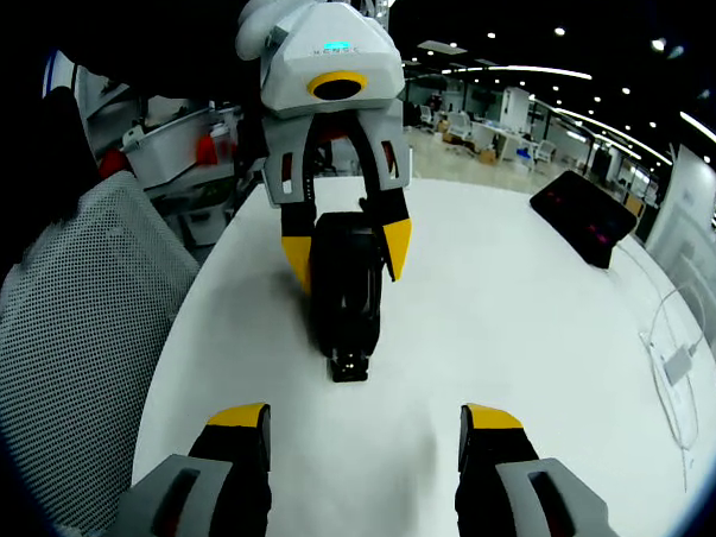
The extra depth of the spot at pixel 496,137 over the black tape measure at 343,291 is 305.8 cm.
The image puts the spot at pixel 206,252 at a depth of 133.3 cm.
As far as I can tell, the spot at pixel 500,333 is 18.8 cm from the camera.
The camera's distance to the spot at pixel 495,241 is greater than its distance to the spot at pixel 289,475 by 18.9 cm.
The distance from the camera to the spot at pixel 505,328 is 19.1 cm.
The vector from the spot at pixel 500,333 to the black tape measure at 343,291 has a length of 14.3 cm.
The spot at pixel 206,252 and the spot at pixel 289,475 sit about 152.9 cm from each other.
